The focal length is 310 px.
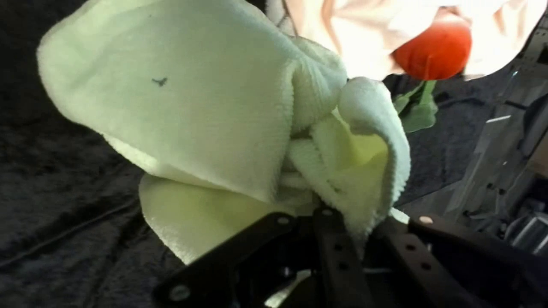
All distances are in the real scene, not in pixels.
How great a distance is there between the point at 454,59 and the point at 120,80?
35.4 centimetres

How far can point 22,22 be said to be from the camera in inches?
8.92

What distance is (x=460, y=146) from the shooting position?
25.86 inches

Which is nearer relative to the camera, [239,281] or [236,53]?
[239,281]

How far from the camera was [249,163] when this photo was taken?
0.424 feet

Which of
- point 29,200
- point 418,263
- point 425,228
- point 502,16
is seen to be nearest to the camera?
point 418,263

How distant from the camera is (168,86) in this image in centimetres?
13.4

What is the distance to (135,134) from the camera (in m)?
0.134

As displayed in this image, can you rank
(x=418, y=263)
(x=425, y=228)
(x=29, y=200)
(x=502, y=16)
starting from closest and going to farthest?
(x=418, y=263), (x=425, y=228), (x=29, y=200), (x=502, y=16)

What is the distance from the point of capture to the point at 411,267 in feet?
0.289

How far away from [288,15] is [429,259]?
0.275 m

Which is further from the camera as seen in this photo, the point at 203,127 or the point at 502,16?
the point at 502,16

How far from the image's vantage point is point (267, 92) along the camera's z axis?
5.04 inches

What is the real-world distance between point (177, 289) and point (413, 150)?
56.7 centimetres

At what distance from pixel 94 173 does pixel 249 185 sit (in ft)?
0.787

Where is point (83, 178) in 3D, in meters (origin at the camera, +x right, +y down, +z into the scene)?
(-0.184, 0.022, 0.303)

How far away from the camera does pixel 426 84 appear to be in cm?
42.3

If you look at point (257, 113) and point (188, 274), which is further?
point (257, 113)

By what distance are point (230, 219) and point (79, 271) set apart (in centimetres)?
30.7

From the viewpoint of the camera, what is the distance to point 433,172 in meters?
0.654

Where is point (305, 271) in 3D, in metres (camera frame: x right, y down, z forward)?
(0.012, 0.047, 0.125)

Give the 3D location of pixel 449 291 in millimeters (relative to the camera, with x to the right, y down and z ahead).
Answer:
(42, 33, 75)

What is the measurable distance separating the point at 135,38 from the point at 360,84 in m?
0.097
